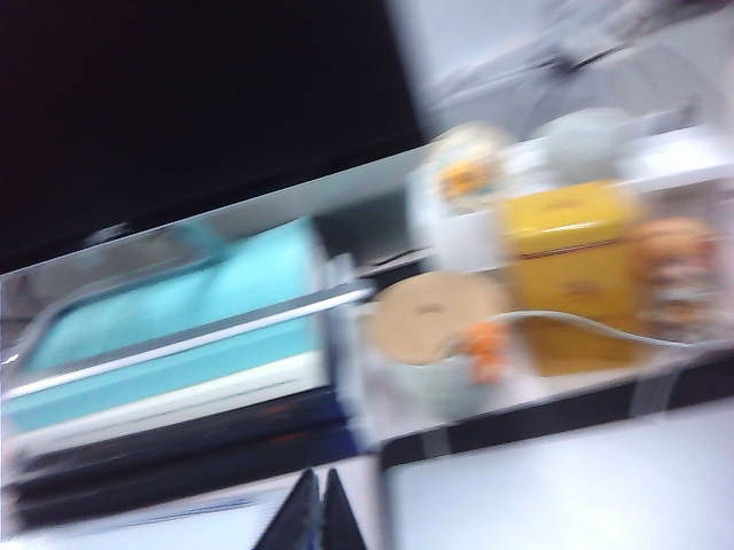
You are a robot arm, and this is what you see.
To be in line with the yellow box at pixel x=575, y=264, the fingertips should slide one hundred forty-two millimetres to the right.
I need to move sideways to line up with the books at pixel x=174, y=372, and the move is one hundred forty-nine millimetres to the left.
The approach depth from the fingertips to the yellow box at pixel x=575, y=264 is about two hundred forty-nine millimetres.
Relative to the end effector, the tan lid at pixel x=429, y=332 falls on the right.
